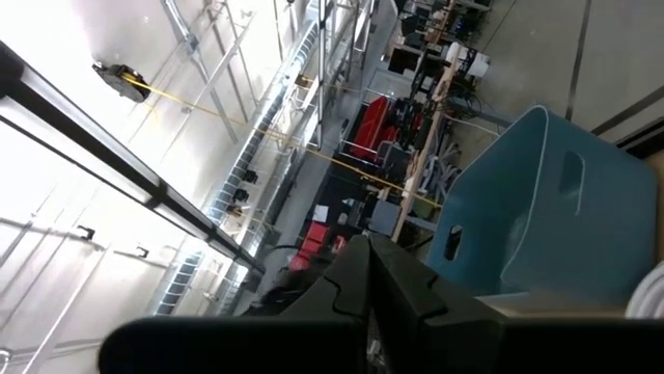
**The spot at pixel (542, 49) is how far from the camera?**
2977 mm.

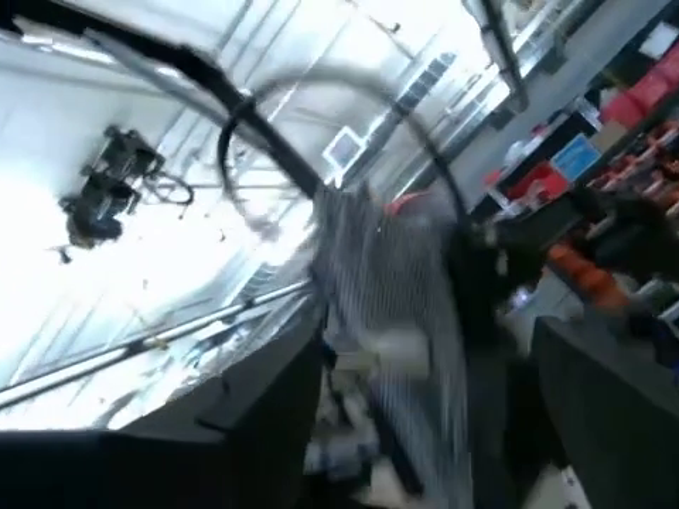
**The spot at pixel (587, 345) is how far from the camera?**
82 mm.

